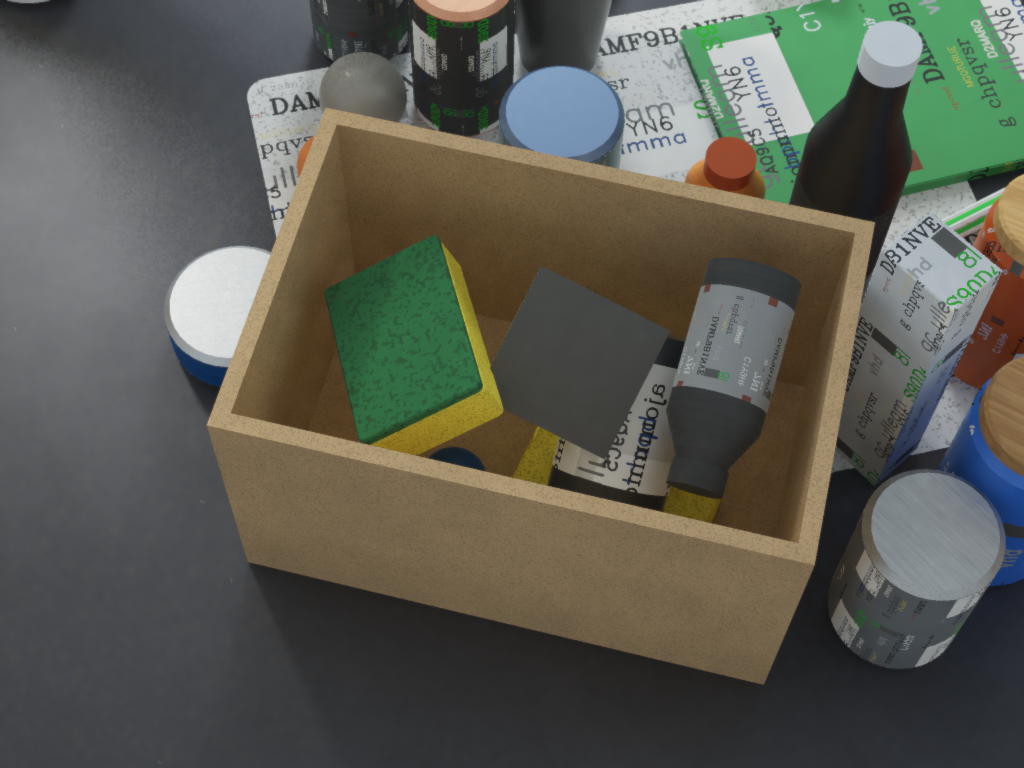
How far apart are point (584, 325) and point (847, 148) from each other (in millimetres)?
177

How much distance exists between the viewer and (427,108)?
113.2 cm

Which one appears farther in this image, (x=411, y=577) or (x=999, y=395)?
(x=411, y=577)

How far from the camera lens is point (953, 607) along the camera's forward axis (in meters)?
0.895

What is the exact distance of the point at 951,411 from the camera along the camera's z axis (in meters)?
1.056

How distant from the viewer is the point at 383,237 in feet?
3.377

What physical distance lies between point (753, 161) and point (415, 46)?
0.228 m

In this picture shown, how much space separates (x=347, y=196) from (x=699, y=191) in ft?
0.682

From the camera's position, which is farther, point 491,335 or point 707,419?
point 491,335

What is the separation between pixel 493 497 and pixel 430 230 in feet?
0.731

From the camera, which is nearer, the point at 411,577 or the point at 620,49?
the point at 411,577

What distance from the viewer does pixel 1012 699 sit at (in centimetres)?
97.0

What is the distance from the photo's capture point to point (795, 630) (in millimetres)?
988

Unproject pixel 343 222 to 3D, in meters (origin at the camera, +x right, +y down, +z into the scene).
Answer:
(-0.097, -0.093, 1.011)

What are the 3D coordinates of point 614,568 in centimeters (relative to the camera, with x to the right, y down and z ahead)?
(5.2, 9.3, 88.3)

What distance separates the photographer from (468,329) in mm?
906

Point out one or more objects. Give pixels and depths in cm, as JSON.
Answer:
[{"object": "bottle", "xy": [727, 370], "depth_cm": 88.3}, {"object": "tile", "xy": [574, 362], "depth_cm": 91.3}]

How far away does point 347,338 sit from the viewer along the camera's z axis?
0.927 metres
